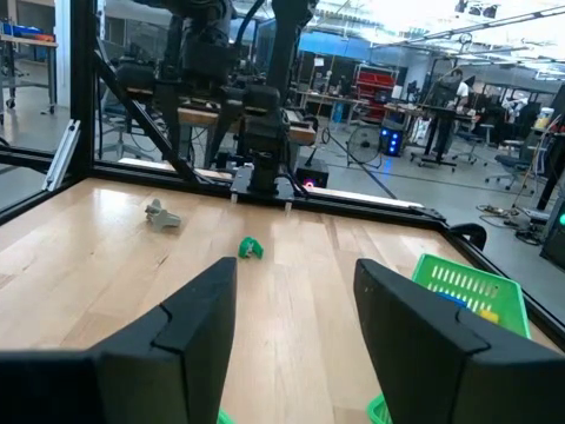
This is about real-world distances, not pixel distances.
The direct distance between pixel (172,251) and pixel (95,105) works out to 0.38 meters.
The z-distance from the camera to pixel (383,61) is 4.92 meters.
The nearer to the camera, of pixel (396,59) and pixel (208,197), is pixel (208,197).
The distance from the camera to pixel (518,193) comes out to 4.39 meters.
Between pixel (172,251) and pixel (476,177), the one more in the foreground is pixel (172,251).
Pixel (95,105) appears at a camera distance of 0.70 meters.
